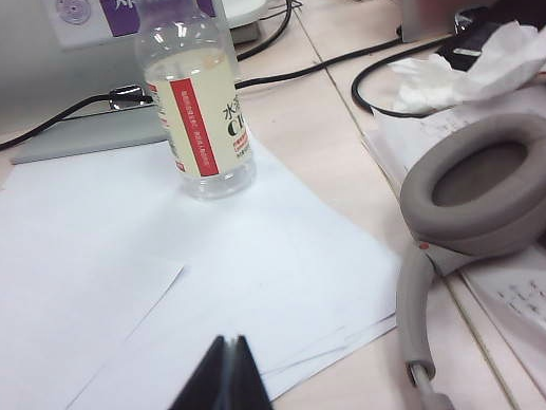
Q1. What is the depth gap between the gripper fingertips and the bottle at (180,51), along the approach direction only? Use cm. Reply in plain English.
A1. The axial distance from the jaws to the bottle at (180,51) is 25.8 centimeters.

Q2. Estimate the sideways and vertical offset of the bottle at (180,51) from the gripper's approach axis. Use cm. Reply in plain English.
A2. To center the bottle at (180,51) on the tool axis, the gripper moves 6.2 centimeters left and 3.1 centimeters down.

